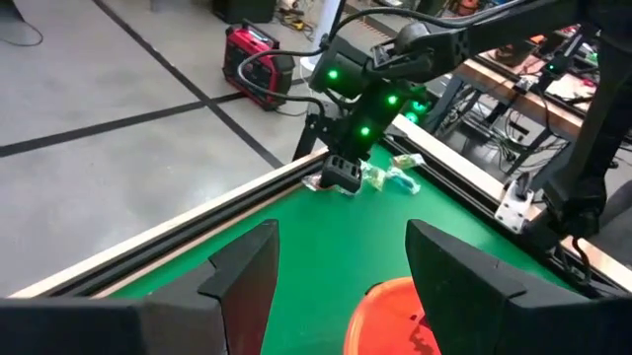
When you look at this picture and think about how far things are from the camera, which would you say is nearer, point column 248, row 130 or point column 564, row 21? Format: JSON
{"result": "point column 564, row 21"}
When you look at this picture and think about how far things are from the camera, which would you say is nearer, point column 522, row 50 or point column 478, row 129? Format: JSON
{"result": "point column 522, row 50"}
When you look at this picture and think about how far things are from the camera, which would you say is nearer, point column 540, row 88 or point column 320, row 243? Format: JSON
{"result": "point column 320, row 243"}
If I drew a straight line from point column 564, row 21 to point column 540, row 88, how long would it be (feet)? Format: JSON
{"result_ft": 4.4}
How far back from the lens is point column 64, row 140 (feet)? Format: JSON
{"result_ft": 5.2}
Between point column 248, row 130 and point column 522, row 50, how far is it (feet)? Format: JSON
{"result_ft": 5.3}
